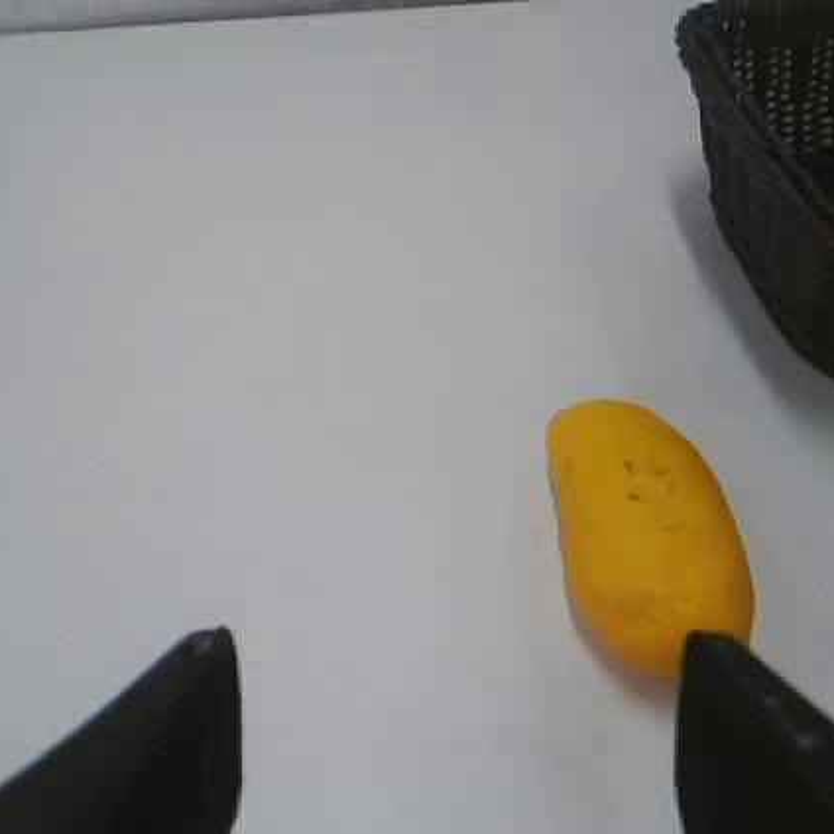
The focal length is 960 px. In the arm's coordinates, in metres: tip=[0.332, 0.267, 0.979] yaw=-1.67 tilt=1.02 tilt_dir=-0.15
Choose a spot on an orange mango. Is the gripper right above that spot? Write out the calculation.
Orange mango: pixel (650, 534)
Where the gripper would land: below the image
Offset right in the image ≈ 0.090 m
Offset up in the image ≈ 0.144 m
Image right, in the arm's axes = (cos(yaw), sin(yaw)) = (cos(-1.67), sin(-1.67)) = (-0.099, -0.995)
Image up, in the arm's axes = (-sin(yaw), cos(yaw)) = (0.995, -0.099)
Move = offset right × image right + offset up × image up = 0.090 × (-0.099, -0.995) + 0.144 × (0.995, -0.099) = (0.134, -0.104) m
Goal = tip + move = (0.332, 0.267) + (0.134, -0.104) = (0.466, 0.163) m
Length of the move = √(0.134² + (-0.104)²) = 0.170 m
Lined up (within 0.02 m)? 0.170 ≥ 0.02, so no
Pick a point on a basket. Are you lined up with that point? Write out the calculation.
Basket: pixel (829, 276)
Where the gripper would land: below the image
Offset right in the image ≈ 0.179 m
Offset up in the image ≈ 0.270 m
Image right, in the arm's axes = (cos(yaw), sin(yaw)) = (cos(-1.67), sin(-1.67)) = (-0.099, -0.995)
Image up, in the arm's axes = (-sin(yaw), cos(yaw)) = (0.995, -0.099)
Move = offset right × image right + offset up × image up = 0.179 × (-0.099, -0.995) + 0.270 × (0.995, -0.099) = (0.251, -0.205) m
Goal = tip + move = (0.332, 0.267) + (0.251, -0.205) = (0.583, 0.062) m
Length of the move = √(0.251² + (-0.205)²) = 0.324 m
Lined up (within 0.02 m)? 0.324 ≥ 0.02, so no
